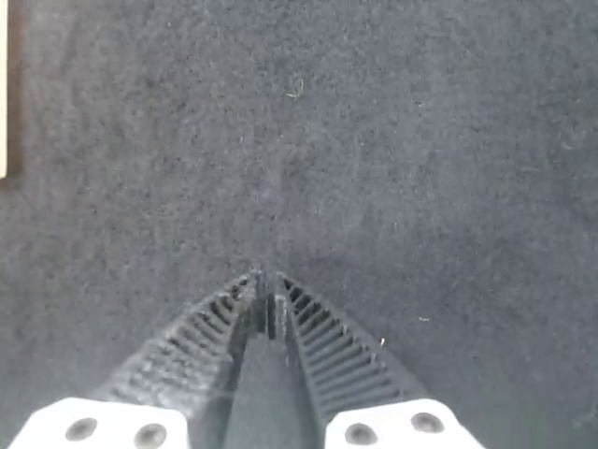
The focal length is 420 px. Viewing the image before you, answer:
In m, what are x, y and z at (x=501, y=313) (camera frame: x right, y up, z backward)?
(0.063, -0.029, -0.129)

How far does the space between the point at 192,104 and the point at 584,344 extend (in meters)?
0.141

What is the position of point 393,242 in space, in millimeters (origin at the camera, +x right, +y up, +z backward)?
(31, -8, -131)

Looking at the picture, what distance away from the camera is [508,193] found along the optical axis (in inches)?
5.14

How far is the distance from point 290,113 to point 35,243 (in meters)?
0.092

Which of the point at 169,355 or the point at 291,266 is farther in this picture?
the point at 291,266

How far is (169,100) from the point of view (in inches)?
5.42

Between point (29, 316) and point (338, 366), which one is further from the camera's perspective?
point (29, 316)

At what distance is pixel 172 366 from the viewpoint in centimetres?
8.9

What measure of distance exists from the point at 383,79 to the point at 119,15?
3.51 inches

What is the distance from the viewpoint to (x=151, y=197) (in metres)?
0.136

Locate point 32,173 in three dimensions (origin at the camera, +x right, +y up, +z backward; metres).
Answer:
(-0.085, 0.015, -0.139)

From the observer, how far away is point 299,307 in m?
0.113

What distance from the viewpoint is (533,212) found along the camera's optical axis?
130mm

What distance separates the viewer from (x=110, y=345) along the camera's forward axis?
13.3cm

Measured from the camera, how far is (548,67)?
0.432 feet

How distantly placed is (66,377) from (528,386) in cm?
14.1

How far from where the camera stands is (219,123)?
13.6 centimetres

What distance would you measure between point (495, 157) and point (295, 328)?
81mm

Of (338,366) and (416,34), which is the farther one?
(416,34)

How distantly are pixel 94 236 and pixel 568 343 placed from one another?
0.489 ft
